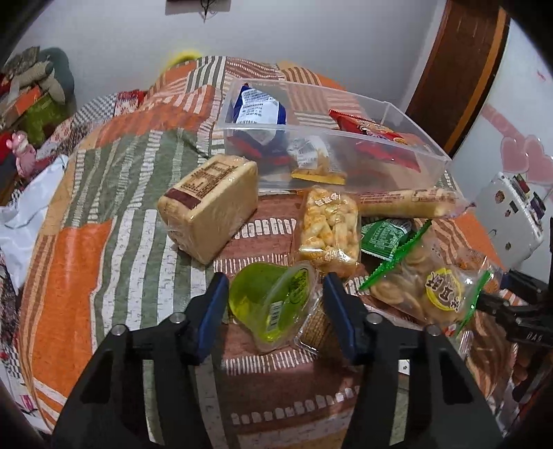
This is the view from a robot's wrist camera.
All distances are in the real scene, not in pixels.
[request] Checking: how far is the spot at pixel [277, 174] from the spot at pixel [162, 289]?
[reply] Looks like 0.137 metres.
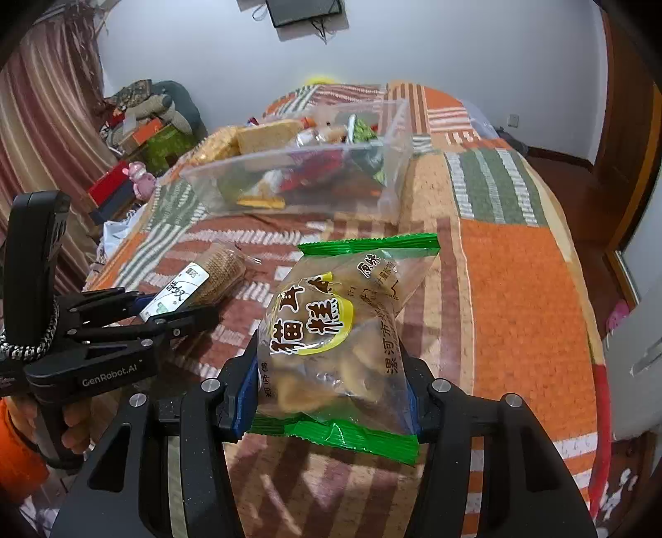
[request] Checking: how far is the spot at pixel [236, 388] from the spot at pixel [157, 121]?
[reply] Looks like 1.882 metres.
